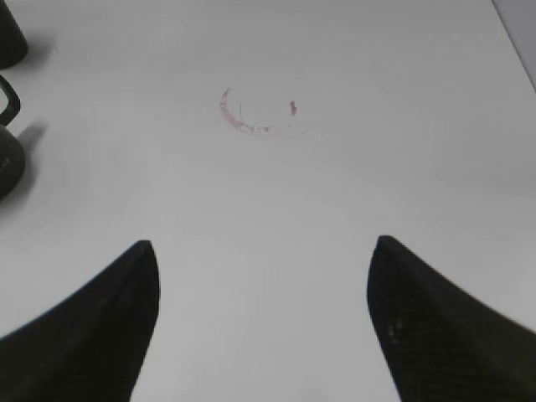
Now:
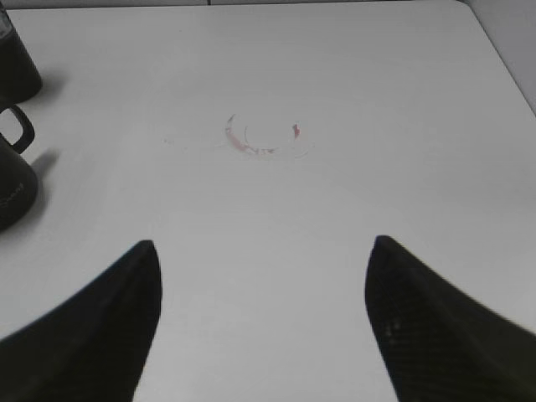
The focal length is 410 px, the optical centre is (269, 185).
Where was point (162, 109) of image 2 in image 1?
[154, 80]
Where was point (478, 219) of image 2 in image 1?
[474, 206]
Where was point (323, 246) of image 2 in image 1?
[317, 230]
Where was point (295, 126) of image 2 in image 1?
[292, 102]
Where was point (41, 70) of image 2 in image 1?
[27, 35]
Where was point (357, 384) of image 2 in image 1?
[346, 370]
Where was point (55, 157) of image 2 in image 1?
[42, 129]
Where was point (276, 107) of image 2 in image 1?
[273, 82]
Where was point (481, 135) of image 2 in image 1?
[482, 118]
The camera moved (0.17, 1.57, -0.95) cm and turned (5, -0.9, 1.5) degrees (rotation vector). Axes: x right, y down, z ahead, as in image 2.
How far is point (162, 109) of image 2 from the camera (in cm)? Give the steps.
Match in image 1: (154, 80)
Lens distortion: small
Corrected for the turn = (154, 80) rotated by (-5, 0.9, -1.5) degrees = (161, 121)
Disparity in y = 121 − 109 = 12 px
Pixels from centre = 121 − 185 = -64 px
Depth = (focal length × move down − pixels from centre × move ahead) ÷ disparity = (410 × 1.57 − (-64) × (-0.95)) ÷ 12 = (643.7 − 60.8) ÷ 12 = 582.9 ÷ 12 = 48.6 cm
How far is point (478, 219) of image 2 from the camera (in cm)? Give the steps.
Match in image 1: (474, 206)
Lens distortion: small
Corrected for the turn = (474, 206) rotated by (-5, 0.9, -1.5) degrees = (485, 237)
Disparity in y = 237 − 219 = 18 px
Pixels from centre = 237 − 185 = 52 px
Depth = (focal length × move down − pixels from centre × move ahead) ÷ disparity = (410 × 1.57 − 52 × (-0.95)) ÷ 18 = (643.7 − (-49.4)) ÷ 18 = 693.1 ÷ 18 = 38.5 cm
